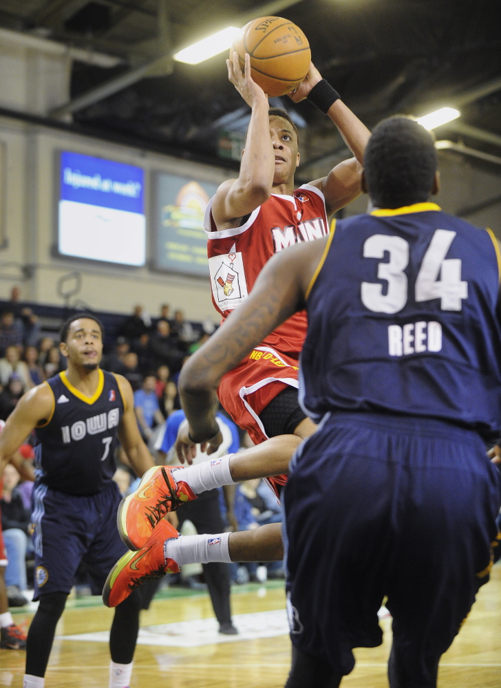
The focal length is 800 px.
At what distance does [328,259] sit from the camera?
206 centimetres

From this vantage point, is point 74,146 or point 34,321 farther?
point 74,146

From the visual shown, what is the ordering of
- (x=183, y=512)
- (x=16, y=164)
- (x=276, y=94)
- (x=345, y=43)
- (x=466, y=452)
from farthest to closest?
1. (x=16, y=164)
2. (x=345, y=43)
3. (x=183, y=512)
4. (x=276, y=94)
5. (x=466, y=452)

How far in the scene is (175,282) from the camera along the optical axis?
18.2m

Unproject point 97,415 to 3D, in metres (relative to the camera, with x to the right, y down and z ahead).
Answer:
(-0.91, 0.43, 4.74)

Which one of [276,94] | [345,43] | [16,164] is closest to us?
[276,94]

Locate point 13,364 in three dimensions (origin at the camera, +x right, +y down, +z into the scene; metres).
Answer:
(-3.59, 0.32, 12.14)

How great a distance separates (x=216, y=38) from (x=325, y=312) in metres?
11.6

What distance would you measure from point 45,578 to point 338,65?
1149 centimetres

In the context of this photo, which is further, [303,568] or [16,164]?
[16,164]

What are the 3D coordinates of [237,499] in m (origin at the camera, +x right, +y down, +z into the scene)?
(-0.16, 1.91, 9.81)

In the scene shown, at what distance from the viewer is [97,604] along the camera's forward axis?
8289 millimetres

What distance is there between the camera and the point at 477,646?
555cm

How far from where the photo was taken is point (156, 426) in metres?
12.7

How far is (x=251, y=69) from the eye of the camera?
127 inches

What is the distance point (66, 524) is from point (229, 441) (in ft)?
8.73

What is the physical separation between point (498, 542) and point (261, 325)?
0.95m

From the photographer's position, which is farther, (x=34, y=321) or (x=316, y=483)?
(x=34, y=321)

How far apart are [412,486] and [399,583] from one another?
0.95ft

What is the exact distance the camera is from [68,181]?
53.2 ft

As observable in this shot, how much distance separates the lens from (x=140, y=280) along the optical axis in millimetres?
17562

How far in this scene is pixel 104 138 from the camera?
16891mm

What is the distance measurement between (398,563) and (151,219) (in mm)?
16182
